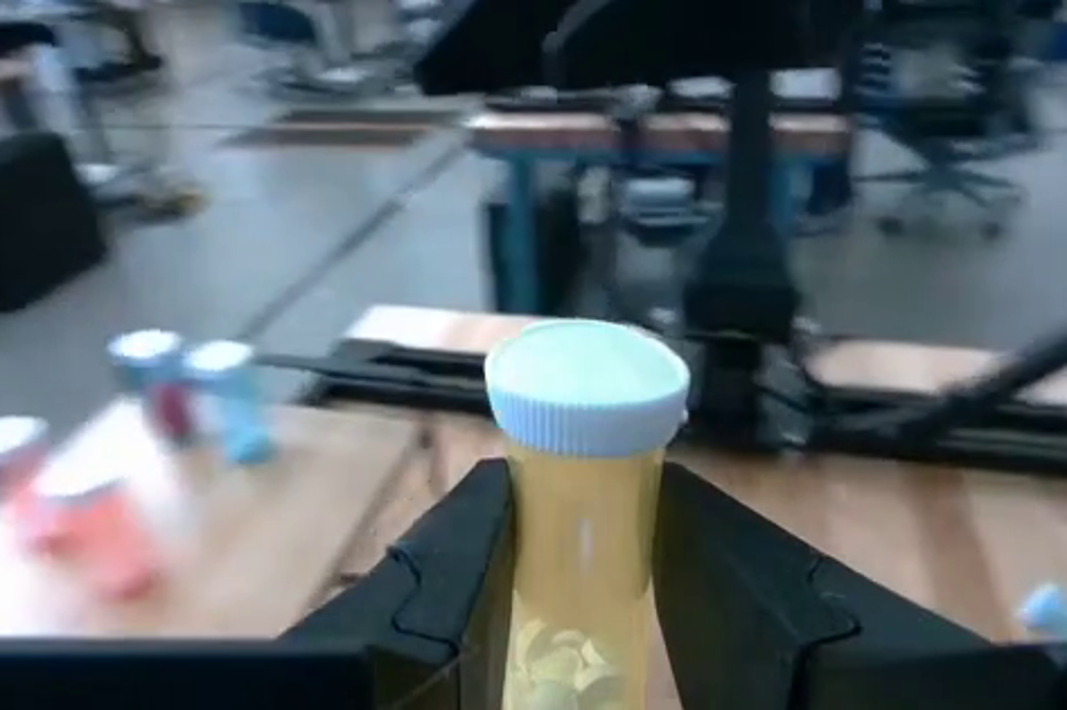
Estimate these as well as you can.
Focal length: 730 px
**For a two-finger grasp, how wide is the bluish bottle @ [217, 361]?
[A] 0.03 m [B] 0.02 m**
A

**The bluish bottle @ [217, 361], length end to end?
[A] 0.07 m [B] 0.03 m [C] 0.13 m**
A

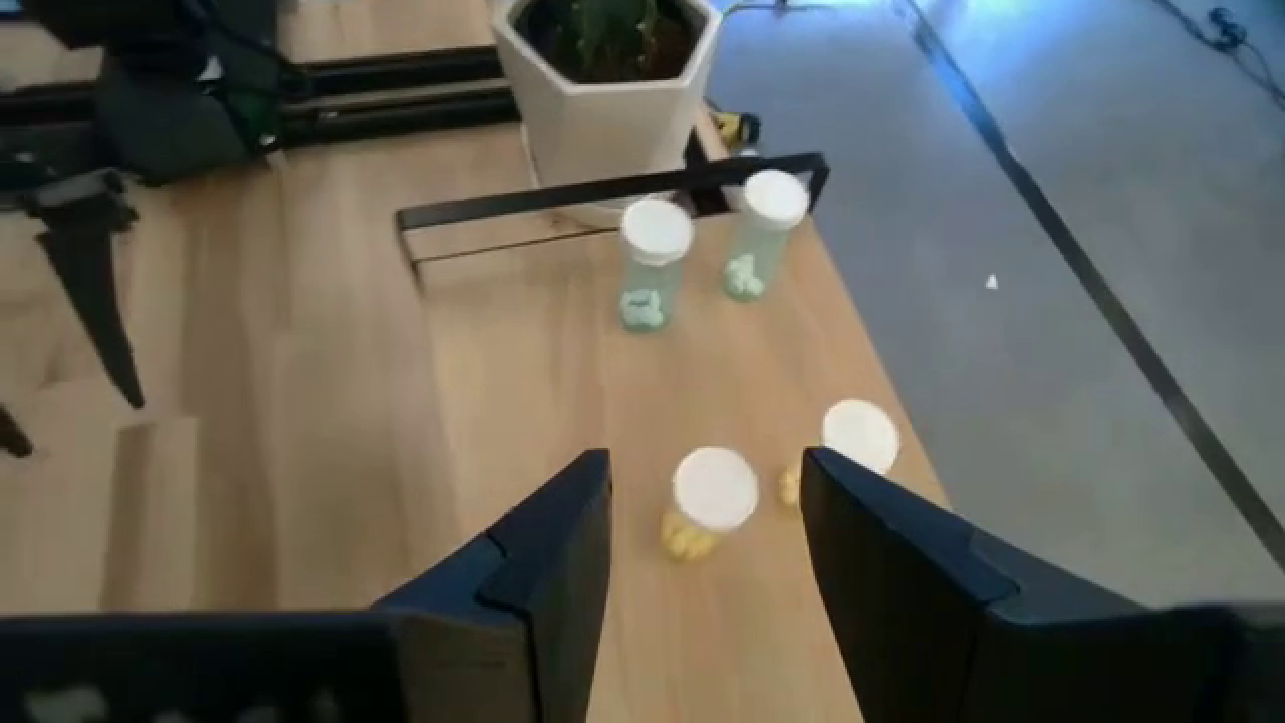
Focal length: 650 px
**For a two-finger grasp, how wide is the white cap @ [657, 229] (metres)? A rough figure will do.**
0.03 m

